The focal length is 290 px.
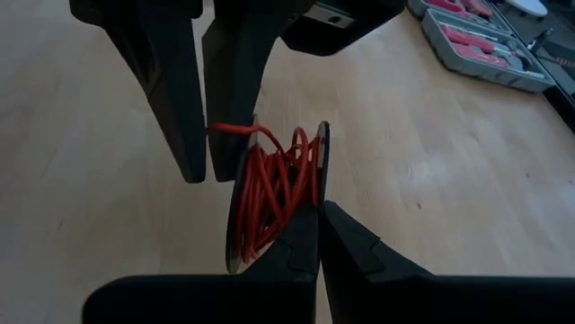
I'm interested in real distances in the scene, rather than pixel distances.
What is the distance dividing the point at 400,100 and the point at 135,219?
11.10 inches

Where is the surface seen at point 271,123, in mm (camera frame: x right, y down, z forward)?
(-15, -33, 242)

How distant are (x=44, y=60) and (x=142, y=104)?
7.4 cm

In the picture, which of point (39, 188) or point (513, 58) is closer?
point (39, 188)

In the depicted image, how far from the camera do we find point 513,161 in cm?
32.8

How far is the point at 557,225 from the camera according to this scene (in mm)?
289

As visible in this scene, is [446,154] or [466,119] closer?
[446,154]

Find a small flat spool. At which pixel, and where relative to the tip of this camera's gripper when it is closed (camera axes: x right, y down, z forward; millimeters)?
[273,202], offset (-16, -4, -4)

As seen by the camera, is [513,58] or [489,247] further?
[513,58]

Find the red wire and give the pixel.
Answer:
(269, 184)

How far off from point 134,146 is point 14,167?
0.06 metres

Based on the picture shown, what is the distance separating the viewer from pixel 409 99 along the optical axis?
330mm

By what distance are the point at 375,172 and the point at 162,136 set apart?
0.17 m

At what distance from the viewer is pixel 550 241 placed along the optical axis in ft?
0.89

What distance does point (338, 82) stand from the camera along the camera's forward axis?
0.30 meters

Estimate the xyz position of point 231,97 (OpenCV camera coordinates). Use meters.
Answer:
(-0.020, -0.023, 0.100)

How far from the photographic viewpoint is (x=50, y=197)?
6.24 inches

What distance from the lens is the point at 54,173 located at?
166 millimetres

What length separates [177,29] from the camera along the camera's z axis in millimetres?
91
